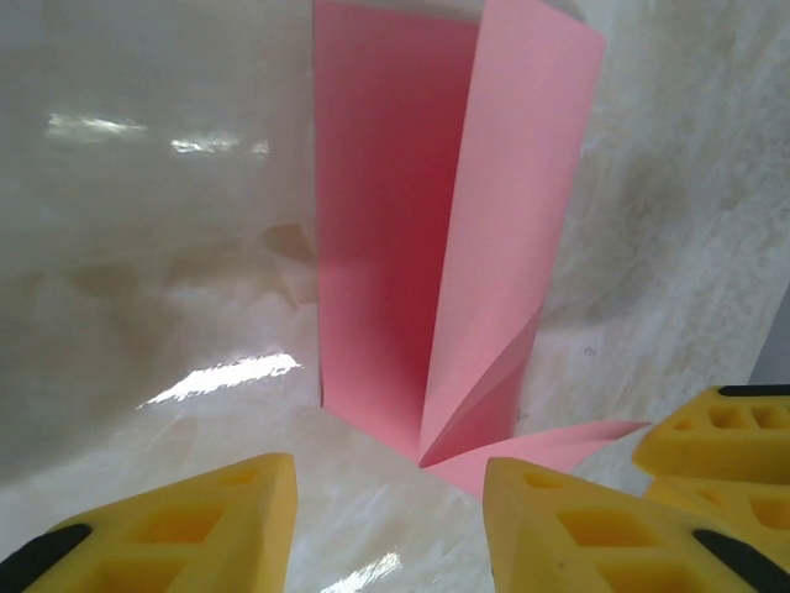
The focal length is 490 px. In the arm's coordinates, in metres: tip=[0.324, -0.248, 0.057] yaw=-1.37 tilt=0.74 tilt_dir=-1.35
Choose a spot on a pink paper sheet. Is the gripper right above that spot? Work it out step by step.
Pink paper sheet: pixel (451, 124)
Spot straight below the gripper: (282, 386)
Gap right in the picture: about 0.055 m
Gap up in the picture: about 0.058 m
Picture right, in the arm's axes = (cos(yaw), sin(yaw)) = (cos(-1.37), sin(-1.37)) = (0.199, -0.980)
Picture up, in the arm's axes = (-sin(yaw), cos(yaw)) = (0.980, 0.199)
Move = gap right * picture right + gap up * picture up = 0.055 * (0.199, -0.980) + 0.058 * (0.980, 0.199) = (0.068, -0.042) m
New position = tip + move = (0.324, -0.248) + (0.068, -0.042) = (0.392, -0.290) m
Length of the move = sqrt(0.068^2 + (-0.042)^2) = 0.080 m
Lined up (within 0.02 m)? 0.080 >= 0.02, so no
